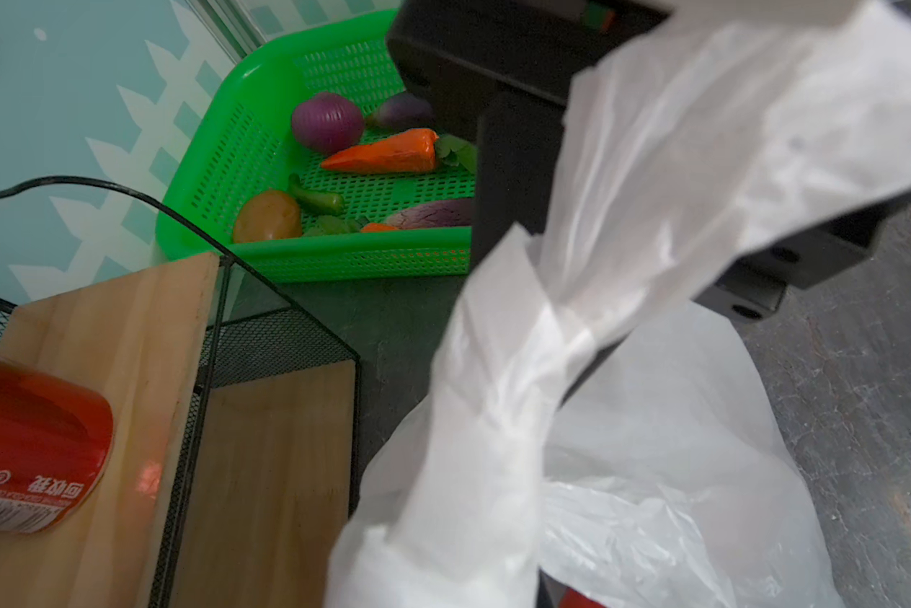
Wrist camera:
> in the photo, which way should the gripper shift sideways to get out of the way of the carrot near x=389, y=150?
right
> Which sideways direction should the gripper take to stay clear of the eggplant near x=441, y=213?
right
